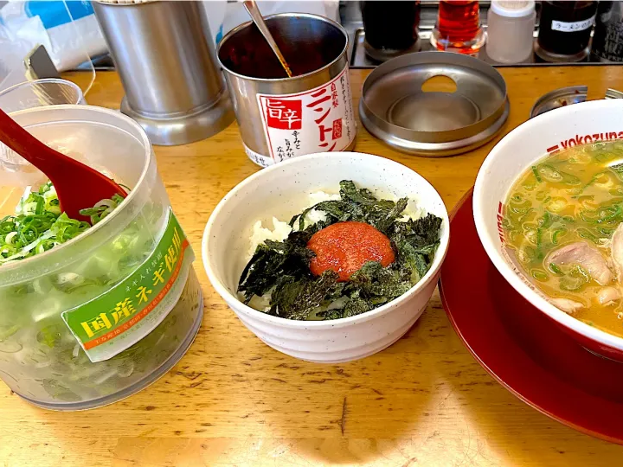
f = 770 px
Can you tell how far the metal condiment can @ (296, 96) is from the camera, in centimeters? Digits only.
49.6
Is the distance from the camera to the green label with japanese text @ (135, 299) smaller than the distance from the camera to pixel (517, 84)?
Yep
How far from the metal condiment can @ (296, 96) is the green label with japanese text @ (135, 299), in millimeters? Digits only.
177
